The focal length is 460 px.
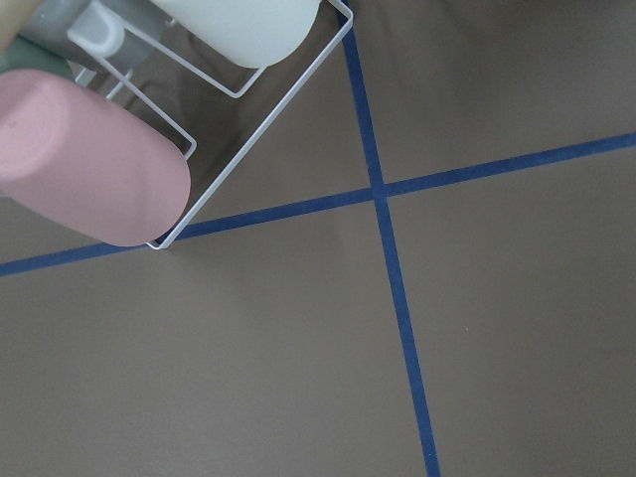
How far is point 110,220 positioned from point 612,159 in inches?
13.47

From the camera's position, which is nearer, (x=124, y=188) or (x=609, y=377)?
(x=124, y=188)

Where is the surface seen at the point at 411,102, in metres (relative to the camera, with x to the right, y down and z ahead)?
(0.069, -0.102, 0.342)

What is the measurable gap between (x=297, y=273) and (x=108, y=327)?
15.3 cm

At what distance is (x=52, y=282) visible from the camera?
36.0 cm

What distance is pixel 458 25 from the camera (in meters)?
0.337

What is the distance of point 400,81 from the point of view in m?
0.341

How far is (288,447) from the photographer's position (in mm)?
357

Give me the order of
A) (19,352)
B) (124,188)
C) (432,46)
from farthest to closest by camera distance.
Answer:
(19,352) > (432,46) > (124,188)

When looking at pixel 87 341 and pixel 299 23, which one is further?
pixel 87 341

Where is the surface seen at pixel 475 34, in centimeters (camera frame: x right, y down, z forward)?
(11.5, -15.1, 33.7)

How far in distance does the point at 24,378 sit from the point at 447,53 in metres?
0.410

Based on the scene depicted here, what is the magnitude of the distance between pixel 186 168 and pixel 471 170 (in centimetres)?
20.3

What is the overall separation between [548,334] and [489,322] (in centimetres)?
4.4

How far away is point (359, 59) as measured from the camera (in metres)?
0.342

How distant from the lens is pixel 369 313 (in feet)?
1.148

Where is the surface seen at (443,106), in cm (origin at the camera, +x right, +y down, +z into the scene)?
(9.2, -9.9, 34.1)

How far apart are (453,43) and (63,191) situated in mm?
278

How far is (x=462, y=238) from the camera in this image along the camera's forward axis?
0.344 meters

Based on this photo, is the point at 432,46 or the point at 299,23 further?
the point at 432,46

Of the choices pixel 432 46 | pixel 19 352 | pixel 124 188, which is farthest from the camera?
pixel 19 352

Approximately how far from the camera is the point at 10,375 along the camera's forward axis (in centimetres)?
36.5

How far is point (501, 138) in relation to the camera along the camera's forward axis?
13.38 inches
